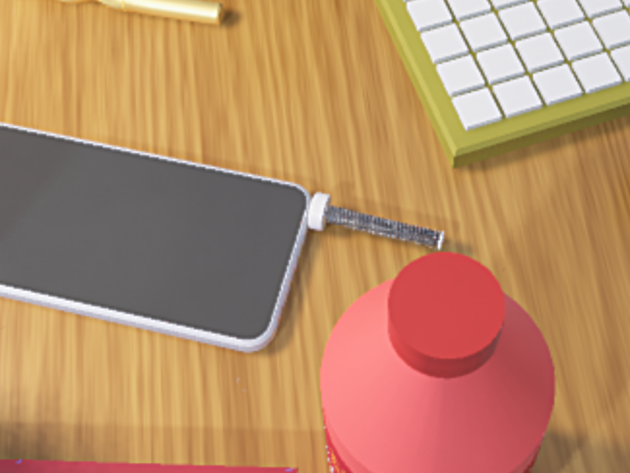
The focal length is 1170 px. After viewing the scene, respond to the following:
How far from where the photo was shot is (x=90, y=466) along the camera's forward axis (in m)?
0.428

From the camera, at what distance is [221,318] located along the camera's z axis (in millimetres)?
468

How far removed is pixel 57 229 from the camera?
0.491 meters

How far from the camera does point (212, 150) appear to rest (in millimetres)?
517

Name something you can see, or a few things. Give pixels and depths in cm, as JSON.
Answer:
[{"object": "phone", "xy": [113, 235], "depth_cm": 48.9}, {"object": "bottle", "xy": [433, 417], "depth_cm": 31.5}]

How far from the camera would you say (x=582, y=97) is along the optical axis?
505 millimetres
